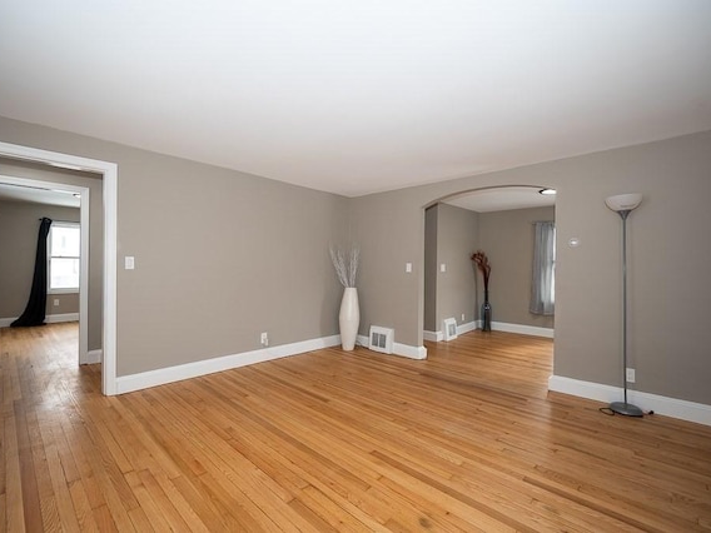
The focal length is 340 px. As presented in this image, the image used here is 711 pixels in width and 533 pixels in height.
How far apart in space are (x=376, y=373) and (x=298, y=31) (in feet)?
11.2

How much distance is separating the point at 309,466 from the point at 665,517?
188 centimetres

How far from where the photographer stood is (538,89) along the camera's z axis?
2.21 metres

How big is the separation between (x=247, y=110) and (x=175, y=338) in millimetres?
2481

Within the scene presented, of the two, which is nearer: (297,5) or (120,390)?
(297,5)

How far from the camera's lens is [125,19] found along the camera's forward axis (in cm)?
153

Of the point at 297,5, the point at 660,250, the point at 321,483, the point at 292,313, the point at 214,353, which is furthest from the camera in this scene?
the point at 292,313

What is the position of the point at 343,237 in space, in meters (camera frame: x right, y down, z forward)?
(-0.21, -0.47, 5.45)

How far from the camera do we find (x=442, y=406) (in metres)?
3.11

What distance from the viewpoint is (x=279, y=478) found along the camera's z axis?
1.97 m

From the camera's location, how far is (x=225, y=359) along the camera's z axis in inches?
155

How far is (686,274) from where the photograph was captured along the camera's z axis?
301 cm

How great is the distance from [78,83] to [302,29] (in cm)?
156

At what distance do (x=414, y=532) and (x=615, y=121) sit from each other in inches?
123

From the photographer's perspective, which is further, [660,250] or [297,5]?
[660,250]

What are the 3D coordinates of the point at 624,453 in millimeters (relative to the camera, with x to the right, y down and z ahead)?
(1826, 1280, 2392)

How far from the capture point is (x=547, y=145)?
10.5 feet

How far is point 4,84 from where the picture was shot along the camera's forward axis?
6.85 feet

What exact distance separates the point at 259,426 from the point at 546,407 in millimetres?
2547

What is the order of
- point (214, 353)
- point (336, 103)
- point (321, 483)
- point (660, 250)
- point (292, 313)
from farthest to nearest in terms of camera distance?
point (292, 313) → point (214, 353) → point (660, 250) → point (336, 103) → point (321, 483)

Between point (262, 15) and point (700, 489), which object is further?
point (700, 489)

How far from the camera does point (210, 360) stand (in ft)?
12.5

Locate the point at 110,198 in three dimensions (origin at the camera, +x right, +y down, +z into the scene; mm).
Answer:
(-2333, -647, 3114)
